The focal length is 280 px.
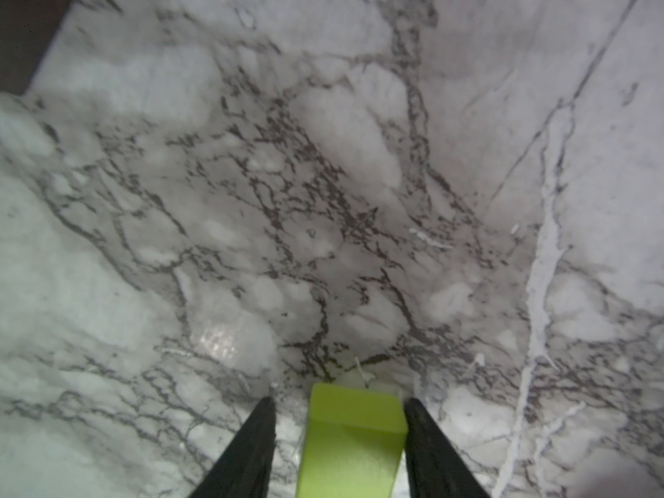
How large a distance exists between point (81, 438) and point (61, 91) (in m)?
0.11

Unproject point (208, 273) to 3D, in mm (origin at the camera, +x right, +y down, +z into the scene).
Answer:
(-38, 7, 87)

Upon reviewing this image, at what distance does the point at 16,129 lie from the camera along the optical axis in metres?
0.08

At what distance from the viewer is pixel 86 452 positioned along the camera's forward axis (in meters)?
0.10

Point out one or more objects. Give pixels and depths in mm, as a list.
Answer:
- lime block [351,444]: 78 mm

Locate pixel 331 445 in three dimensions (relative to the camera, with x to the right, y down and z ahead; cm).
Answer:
(0.0, 5.2, 7.8)

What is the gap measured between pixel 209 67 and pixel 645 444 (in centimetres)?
18.6

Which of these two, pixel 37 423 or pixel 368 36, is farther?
pixel 37 423

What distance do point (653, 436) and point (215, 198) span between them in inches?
6.70

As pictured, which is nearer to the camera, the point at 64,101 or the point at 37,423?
the point at 64,101

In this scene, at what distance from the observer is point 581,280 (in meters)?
0.09

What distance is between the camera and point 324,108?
0.08 meters

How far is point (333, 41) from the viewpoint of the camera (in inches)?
2.88

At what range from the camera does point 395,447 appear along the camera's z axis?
7.8cm

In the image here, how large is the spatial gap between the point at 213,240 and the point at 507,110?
0.295ft

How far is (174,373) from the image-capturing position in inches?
3.72

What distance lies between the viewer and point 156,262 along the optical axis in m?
0.09
